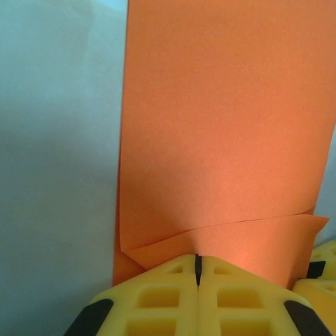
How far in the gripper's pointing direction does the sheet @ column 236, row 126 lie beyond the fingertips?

2.0 cm

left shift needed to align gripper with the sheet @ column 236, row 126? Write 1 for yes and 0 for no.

0

